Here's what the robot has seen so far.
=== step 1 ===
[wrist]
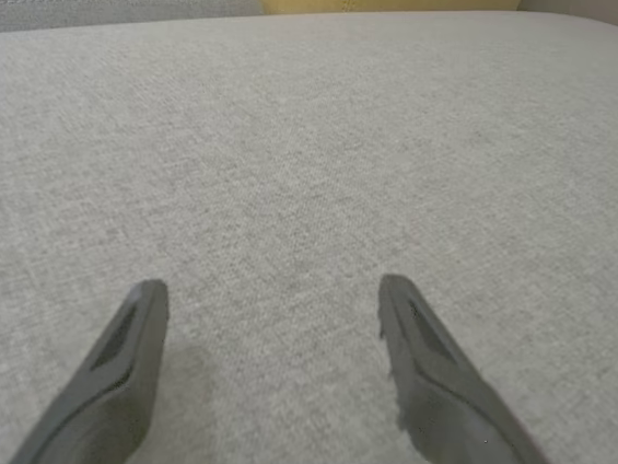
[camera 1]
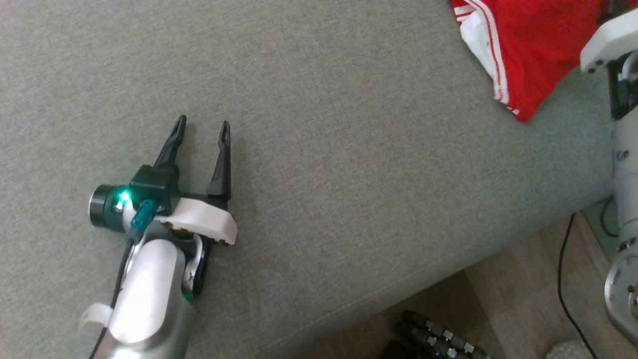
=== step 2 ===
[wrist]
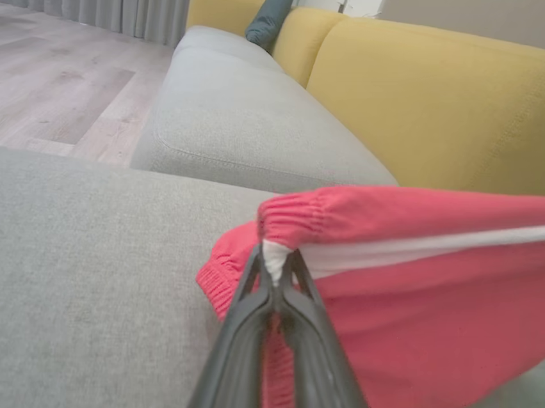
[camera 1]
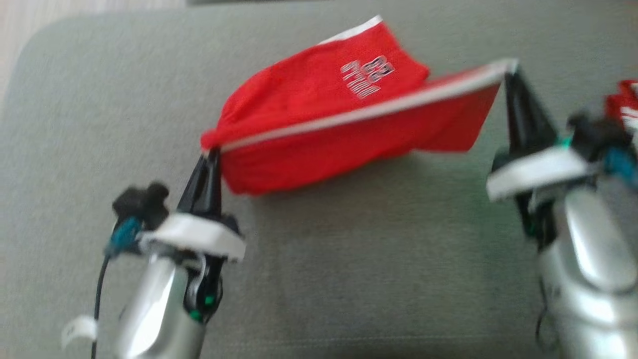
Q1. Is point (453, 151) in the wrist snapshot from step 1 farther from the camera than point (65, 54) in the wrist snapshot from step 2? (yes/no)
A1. no

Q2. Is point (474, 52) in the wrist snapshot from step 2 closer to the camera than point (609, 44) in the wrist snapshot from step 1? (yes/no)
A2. no

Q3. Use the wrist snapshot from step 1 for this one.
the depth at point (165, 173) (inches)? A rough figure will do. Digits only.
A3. 6

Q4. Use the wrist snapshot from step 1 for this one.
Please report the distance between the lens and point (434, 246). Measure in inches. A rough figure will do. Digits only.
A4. 6

